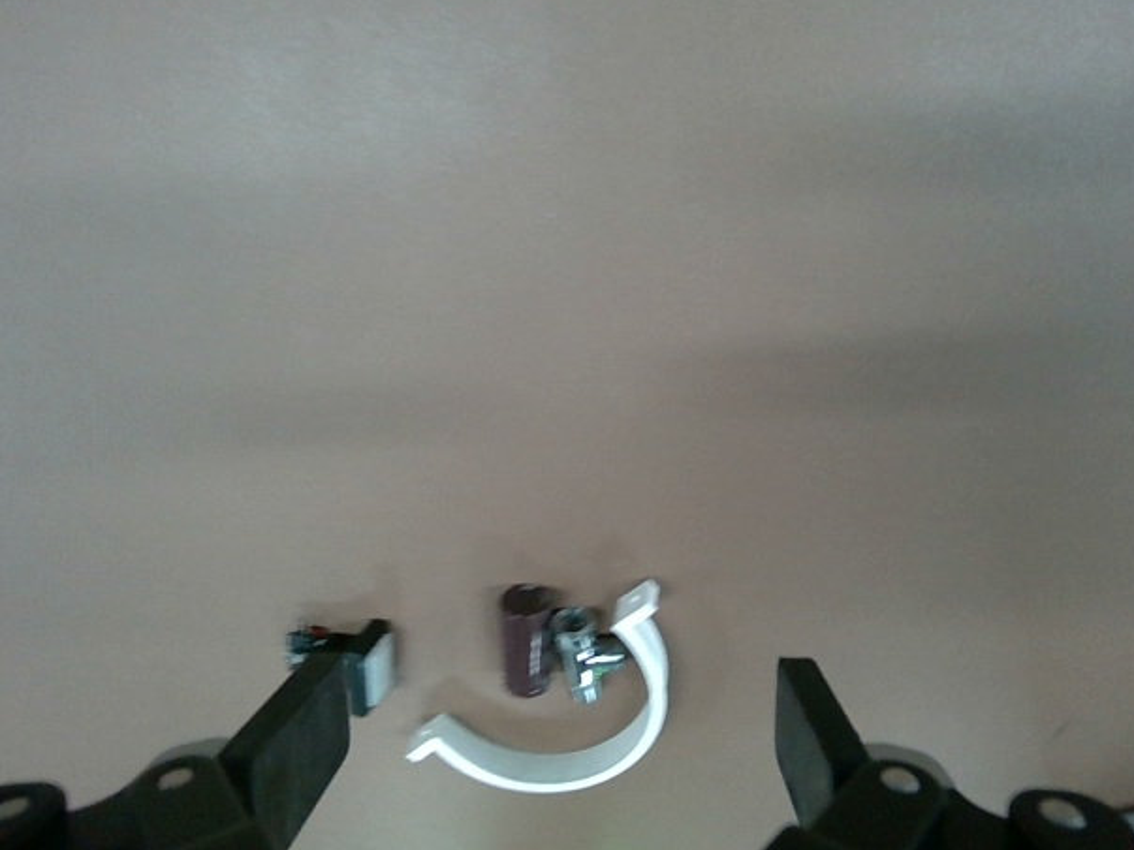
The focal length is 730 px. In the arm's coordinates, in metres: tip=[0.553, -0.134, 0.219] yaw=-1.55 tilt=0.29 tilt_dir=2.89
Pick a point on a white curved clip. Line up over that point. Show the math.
White curved clip: pixel (499, 766)
Going straight down, the gripper lands at: (620, 386)
Gap right in the image: about -0.081 m
Gap up in the image: about -0.254 m
Image right, in the arm's axes = (cos(yaw), sin(yaw)) = (cos(-1.55), sin(-1.55)) = (0.021, -1.000)
Image up, in the arm's axes = (-sin(yaw), cos(yaw)) = (1.000, 0.021)
Move = gap right * image right + gap up * image up = -0.081 * (0.021, -1.000) + (-0.254) * (1.000, 0.021) = (-0.256, 0.076) m
New position = tip + move = (0.553, -0.134) + (-0.256, 0.076) = (0.297, -0.058) m
Length of the move = sqrt((-0.256)^2 + 0.076^2) = 0.267 m
Lined up to begin with (within 0.02 m)? 0.267 >= 0.02, so no
